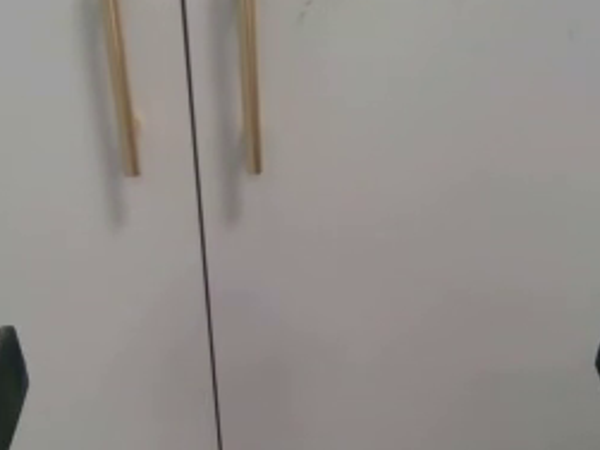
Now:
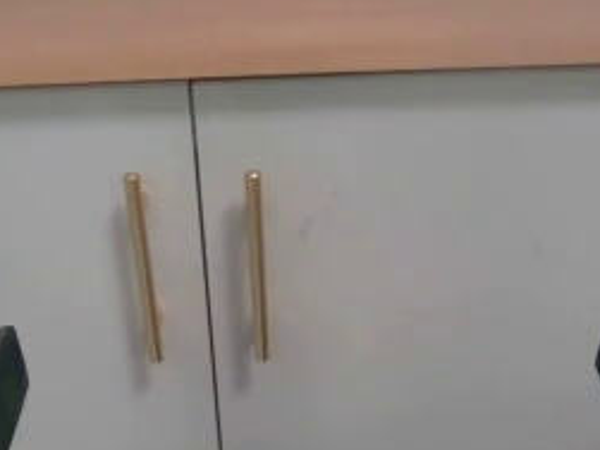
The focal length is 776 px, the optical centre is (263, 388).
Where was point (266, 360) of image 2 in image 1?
[258, 176]
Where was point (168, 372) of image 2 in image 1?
[146, 196]
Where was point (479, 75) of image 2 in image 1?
out of view
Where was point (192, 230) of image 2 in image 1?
[173, 12]
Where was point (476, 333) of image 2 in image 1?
[499, 150]
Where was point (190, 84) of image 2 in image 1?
out of view
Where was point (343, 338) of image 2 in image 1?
[346, 156]
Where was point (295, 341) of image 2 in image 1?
[292, 158]
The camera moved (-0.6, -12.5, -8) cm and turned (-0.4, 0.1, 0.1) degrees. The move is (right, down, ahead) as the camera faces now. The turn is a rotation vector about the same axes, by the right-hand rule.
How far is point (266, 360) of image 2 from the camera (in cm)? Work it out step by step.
Match in image 1: (258, 176)
Lens distortion: small
Corrected for the turn = (258, 176) rotated by (0.4, -0.1, -0.1) degrees = (256, 170)
Disparity in y = 170 - 360 = -190 px
Pixels from centre = 170 - 388 = -218 px
Depth = (focal length * move down - pixels from centre * move ahead) / disparity = (776 * (-12.5) - (-218) * (-8)) / (-190) = (-9700 - 1744) / (-190) = -11444 / (-190) = 60.2 cm
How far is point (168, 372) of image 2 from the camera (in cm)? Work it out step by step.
Match in image 1: (146, 196)
Lens distortion: small
Corrected for the turn = (146, 196) rotated by (0.4, -0.1, -0.1) degrees = (144, 190)
Disparity in y = 190 - 372 = -182 px
Pixels from centre = 190 - 388 = -198 px
Depth = (focal length * move down - pixels from centre * move ahead) / disparity = (776 * (-12.5) - (-198) * (-8)) / (-182) = (-9700 - 1584) / (-182) = -11284 / (-182) = 62.0 cm
